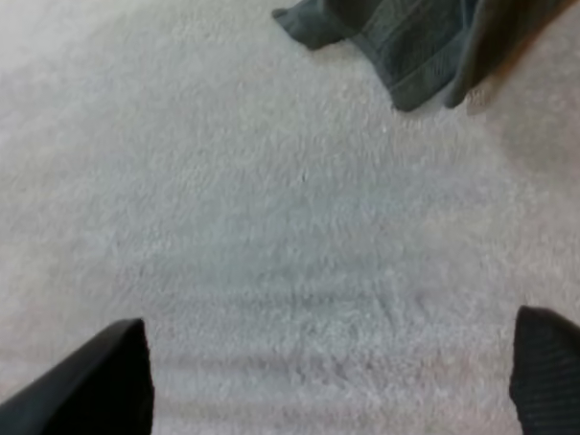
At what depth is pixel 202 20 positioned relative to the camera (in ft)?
1.76

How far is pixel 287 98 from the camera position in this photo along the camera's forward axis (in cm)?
44.3

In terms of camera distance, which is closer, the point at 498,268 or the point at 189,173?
the point at 498,268

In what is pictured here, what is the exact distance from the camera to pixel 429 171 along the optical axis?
0.35 metres

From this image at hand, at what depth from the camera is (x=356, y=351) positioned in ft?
1.10

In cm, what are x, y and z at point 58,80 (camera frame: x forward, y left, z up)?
(63.5, 24.6, 14.6)

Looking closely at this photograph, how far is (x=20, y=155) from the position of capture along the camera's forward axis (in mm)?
619

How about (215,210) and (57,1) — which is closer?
(215,210)

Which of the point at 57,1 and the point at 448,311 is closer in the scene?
the point at 448,311

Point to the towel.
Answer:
(419, 32)

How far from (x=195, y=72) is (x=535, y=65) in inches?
11.30

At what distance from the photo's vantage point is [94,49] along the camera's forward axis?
621mm

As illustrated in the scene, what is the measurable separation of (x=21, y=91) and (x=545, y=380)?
2.270 ft

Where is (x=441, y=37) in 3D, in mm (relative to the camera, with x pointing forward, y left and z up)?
(371, -96, 114)

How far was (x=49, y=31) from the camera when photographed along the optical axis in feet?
2.26

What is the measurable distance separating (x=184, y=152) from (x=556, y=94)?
283 mm

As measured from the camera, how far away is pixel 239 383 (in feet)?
1.22

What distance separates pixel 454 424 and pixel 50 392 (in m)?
0.26
